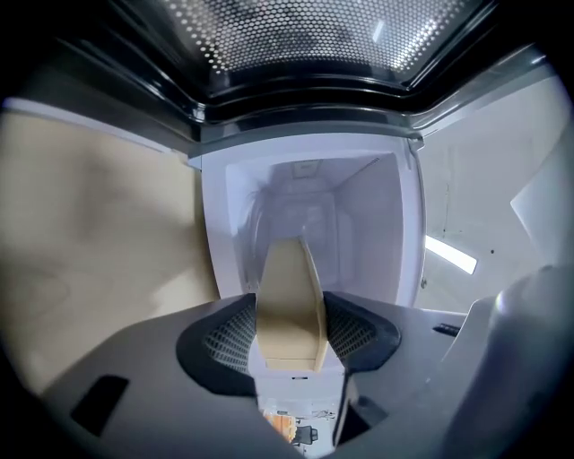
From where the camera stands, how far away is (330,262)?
15.59 inches

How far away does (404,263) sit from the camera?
0.118 meters

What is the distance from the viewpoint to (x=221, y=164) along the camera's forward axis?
125 millimetres

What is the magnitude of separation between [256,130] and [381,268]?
210 mm

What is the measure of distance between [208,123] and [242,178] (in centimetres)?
9.2

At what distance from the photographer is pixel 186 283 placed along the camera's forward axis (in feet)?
0.369

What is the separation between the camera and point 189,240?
0.412ft

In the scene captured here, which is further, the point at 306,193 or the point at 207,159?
the point at 306,193

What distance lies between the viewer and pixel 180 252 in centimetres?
11.2

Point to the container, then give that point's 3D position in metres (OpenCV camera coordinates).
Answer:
[290,297], at (0.001, 0.050, 0.092)

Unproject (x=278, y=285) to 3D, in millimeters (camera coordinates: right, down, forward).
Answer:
(-8, 44, 100)

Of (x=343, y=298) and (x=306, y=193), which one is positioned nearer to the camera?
(x=343, y=298)

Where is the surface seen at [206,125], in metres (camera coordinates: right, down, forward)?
(-0.056, -0.071, 0.071)

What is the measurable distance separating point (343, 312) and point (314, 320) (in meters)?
0.022

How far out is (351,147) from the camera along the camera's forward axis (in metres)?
0.116

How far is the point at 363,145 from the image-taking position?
113mm

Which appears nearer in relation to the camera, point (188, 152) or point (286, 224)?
point (188, 152)

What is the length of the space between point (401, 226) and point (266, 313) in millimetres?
151
